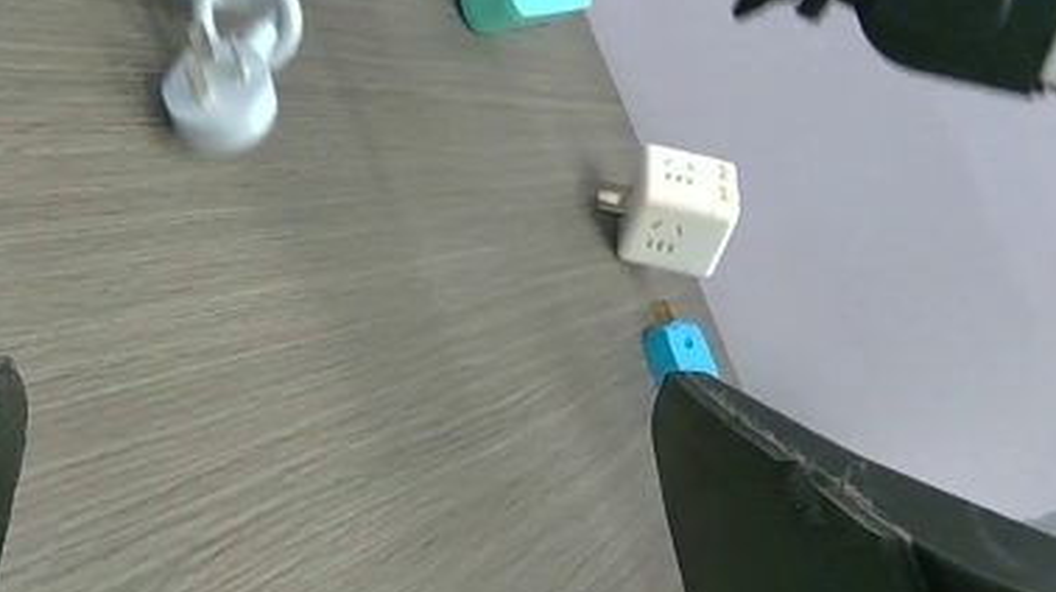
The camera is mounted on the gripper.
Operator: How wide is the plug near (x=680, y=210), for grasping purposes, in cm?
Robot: It measures about 8.5 cm.
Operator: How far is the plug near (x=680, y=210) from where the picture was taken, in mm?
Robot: I'd estimate 634 mm.
